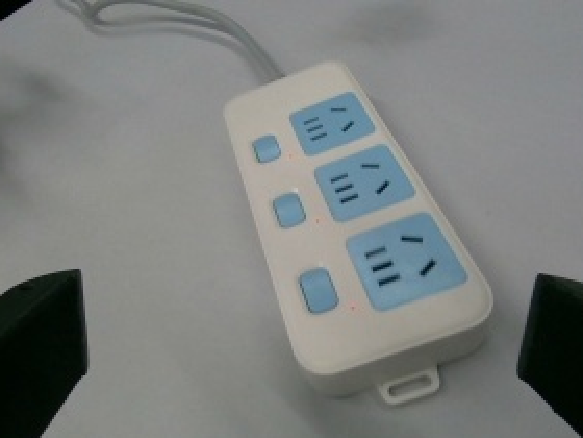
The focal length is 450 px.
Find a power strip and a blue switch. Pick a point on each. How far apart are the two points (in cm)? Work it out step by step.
Power strip: at (384, 290), depth: about 16.1 cm
Blue switch: at (315, 282), depth: about 17.2 cm
Difference in the image plane: about 2.3 cm
Depth difference = 17.2 - 16.1 = 1.1 cm
Total distance = sqrt(difference in the image plane^2 + depth difference^2) = sqrt(2.3^2 + 1.1^2) = 2.5 cm
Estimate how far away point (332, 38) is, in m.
0.304
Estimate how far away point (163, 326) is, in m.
0.215
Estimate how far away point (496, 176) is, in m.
0.209
